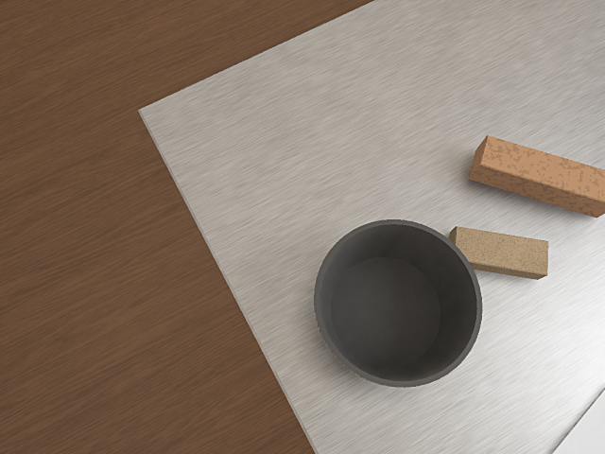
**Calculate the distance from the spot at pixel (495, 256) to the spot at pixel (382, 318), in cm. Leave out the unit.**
9.1

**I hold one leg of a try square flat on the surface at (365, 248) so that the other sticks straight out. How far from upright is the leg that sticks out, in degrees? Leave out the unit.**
73

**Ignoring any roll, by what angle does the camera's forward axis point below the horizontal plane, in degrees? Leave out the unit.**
72

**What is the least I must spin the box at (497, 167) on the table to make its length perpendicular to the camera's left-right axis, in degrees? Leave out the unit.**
72

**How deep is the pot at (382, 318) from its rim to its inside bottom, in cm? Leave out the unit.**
4.8

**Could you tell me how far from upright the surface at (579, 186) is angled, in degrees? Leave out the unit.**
90

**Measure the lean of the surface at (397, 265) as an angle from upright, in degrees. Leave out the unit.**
89

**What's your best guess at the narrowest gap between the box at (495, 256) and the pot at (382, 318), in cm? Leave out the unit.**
1.0

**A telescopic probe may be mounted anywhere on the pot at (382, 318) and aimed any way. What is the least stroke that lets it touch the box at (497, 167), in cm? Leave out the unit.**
7.2

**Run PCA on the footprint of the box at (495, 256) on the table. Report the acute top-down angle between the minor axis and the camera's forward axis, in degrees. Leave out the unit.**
10

